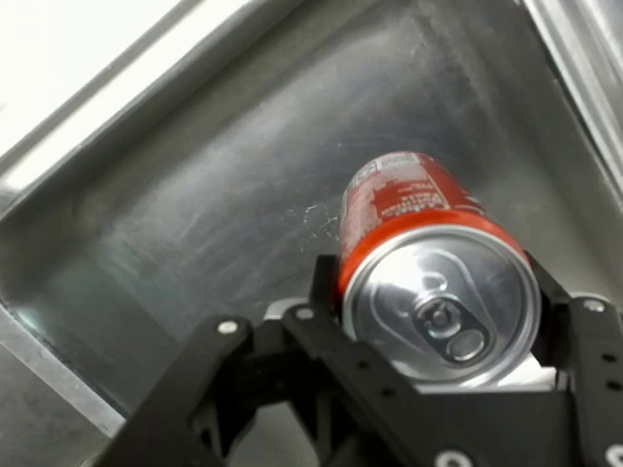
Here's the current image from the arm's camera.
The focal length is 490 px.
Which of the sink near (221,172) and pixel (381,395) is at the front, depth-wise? Pixel (381,395) is closer.
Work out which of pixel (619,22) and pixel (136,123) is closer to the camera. Pixel (619,22), it seems.
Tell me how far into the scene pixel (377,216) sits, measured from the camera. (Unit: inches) Looks like 5.7in.
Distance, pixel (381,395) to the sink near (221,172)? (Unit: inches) I get 13.7in.
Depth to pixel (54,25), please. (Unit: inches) I'd say 10.0in.
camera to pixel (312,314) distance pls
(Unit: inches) Close to 4.9in.
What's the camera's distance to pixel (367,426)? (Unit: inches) Roughly 3.3in.
